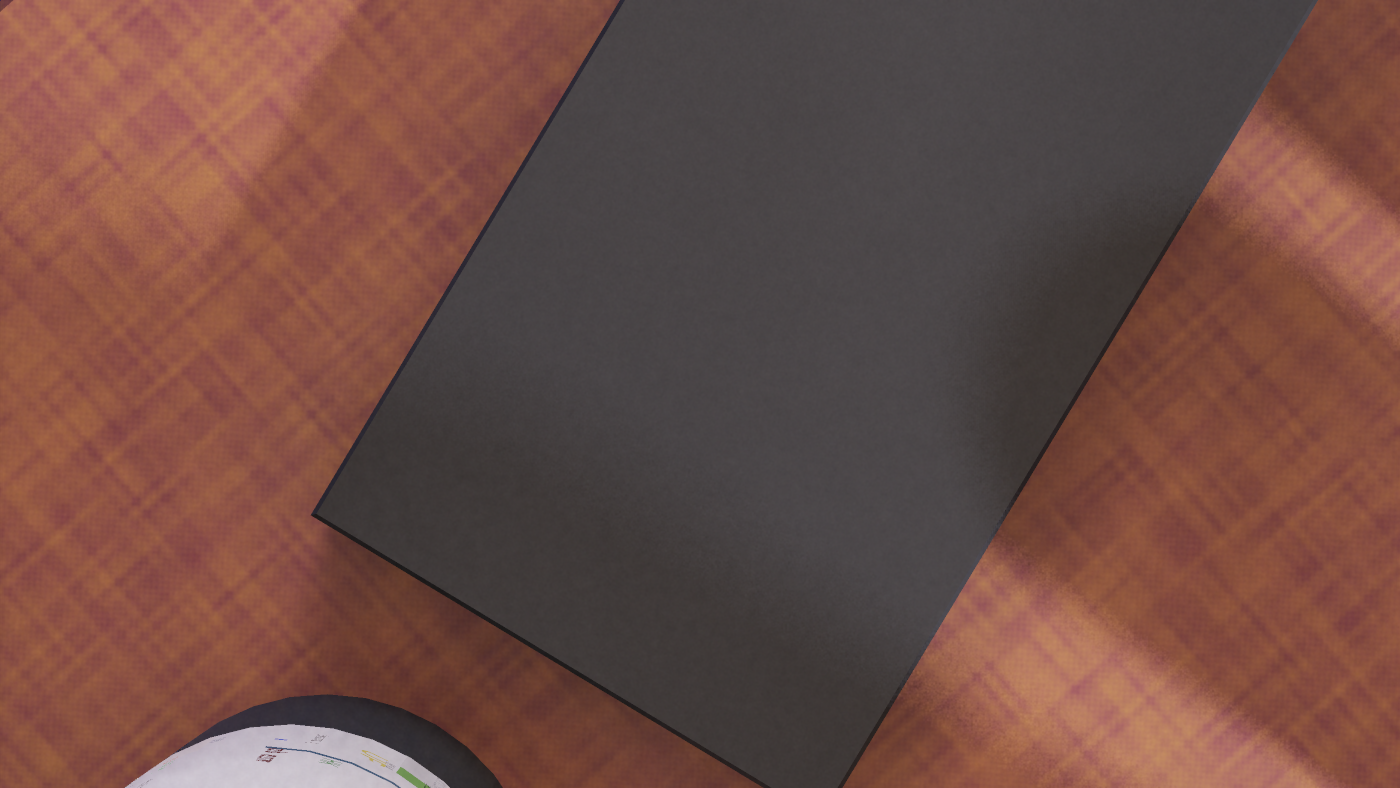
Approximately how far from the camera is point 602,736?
18.24 inches

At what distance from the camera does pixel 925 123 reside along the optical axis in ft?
1.430

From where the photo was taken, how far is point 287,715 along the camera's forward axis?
437 millimetres

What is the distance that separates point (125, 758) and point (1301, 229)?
225mm

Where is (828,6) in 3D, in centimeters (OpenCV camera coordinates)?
(2.1, -6.4, 43.6)

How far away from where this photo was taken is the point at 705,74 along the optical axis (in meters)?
0.436

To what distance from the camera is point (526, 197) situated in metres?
0.436

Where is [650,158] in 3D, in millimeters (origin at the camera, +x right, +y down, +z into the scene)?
(-8, -39, 436)

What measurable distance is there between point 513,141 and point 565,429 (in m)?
0.057

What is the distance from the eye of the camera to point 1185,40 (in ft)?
1.429

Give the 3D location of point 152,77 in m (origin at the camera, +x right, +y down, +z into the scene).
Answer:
(-0.095, -0.055, 0.462)

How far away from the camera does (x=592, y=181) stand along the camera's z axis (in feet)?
1.430

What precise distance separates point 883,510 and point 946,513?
10 mm

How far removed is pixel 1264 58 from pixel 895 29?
6.1cm

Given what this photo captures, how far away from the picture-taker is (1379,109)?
46.2cm

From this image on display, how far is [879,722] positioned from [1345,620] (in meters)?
0.088

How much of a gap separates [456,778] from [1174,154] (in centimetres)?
15.6

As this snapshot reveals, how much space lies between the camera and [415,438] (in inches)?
17.19
